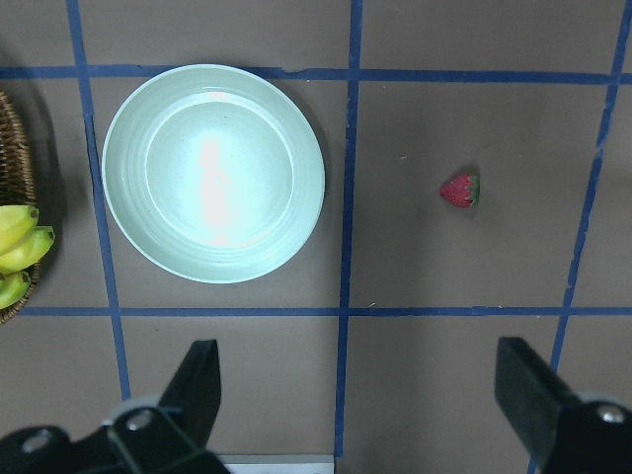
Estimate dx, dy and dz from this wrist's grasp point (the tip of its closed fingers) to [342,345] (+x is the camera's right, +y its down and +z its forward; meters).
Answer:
(0.008, 0.080, 0.344)

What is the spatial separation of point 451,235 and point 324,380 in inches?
8.39

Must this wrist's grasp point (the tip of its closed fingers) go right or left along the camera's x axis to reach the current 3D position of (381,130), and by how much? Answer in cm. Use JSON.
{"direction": "right", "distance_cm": 4.2}

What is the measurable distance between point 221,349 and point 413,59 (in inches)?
13.71

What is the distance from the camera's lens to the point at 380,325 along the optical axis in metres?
0.50

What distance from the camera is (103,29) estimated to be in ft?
1.28

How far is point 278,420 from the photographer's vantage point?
0.53 meters

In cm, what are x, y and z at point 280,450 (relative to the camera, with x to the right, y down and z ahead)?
(-5.1, 25.5, 54.9)

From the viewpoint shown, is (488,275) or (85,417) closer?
(488,275)

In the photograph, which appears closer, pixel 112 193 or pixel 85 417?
pixel 112 193

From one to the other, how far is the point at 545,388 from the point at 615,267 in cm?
45.0

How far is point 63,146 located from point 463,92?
0.37 metres

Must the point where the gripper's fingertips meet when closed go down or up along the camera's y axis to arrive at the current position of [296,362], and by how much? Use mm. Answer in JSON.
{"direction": "down", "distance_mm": 101}

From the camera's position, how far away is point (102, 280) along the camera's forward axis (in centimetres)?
46.8

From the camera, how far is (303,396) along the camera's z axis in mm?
523

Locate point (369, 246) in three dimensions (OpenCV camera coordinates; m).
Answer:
(0.046, 0.011, 0.465)

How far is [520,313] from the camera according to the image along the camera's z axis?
0.50 m

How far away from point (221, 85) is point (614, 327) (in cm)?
48.3

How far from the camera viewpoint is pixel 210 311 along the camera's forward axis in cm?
48.4

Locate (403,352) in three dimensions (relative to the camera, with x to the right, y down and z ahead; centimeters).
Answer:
(8.7, 12.8, 50.8)

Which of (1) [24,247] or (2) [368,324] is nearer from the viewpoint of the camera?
(1) [24,247]

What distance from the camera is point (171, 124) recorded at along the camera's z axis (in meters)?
0.41

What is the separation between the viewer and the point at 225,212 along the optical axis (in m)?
0.44

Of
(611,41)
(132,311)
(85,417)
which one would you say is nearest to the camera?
(611,41)

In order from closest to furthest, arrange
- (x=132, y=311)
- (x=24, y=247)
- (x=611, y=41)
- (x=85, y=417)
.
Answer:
(x=24, y=247), (x=611, y=41), (x=132, y=311), (x=85, y=417)

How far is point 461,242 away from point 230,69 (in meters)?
0.27

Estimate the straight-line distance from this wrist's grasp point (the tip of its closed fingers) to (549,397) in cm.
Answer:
6.5
